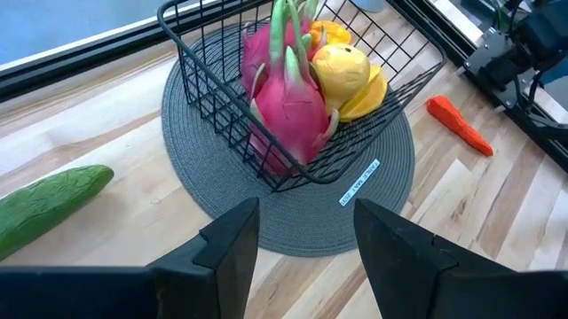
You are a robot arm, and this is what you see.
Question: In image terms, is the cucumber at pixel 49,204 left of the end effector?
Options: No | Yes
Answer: Yes

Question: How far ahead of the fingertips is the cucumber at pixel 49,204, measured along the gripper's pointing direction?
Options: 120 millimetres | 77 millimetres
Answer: 120 millimetres

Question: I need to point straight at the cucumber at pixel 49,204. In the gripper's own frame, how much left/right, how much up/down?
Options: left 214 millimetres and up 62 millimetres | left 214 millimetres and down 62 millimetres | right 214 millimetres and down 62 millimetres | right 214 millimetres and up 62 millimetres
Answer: left 214 millimetres and down 62 millimetres

